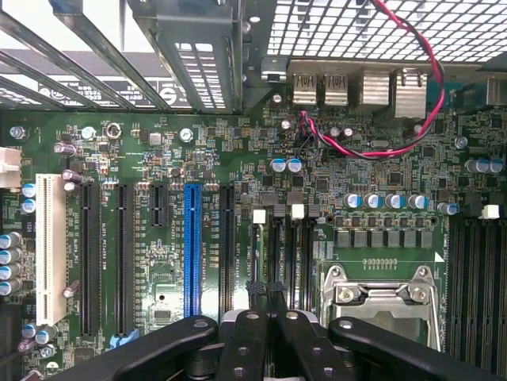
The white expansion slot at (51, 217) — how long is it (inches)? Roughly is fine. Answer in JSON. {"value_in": 3}
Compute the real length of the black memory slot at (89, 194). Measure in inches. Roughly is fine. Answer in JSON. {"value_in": 3}
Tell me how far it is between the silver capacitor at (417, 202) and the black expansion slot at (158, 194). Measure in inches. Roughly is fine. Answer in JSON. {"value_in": 6}
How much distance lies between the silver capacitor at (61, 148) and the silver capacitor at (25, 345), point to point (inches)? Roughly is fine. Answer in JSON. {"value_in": 5}
